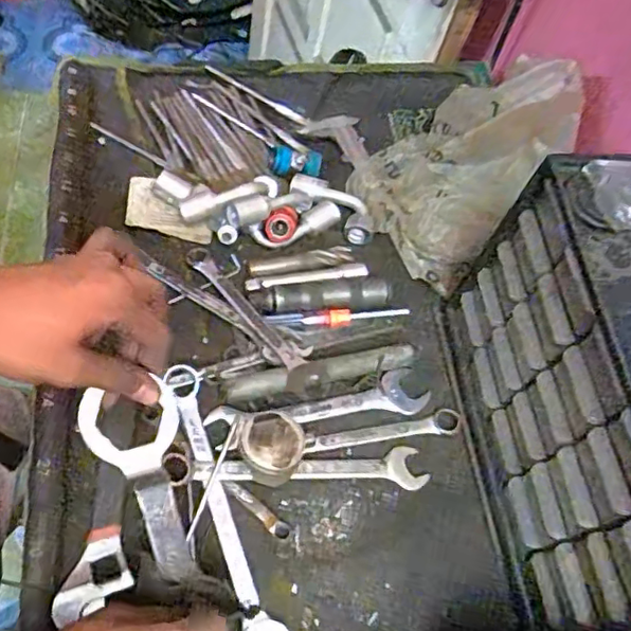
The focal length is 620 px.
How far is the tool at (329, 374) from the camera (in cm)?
55.8
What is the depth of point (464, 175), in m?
0.548
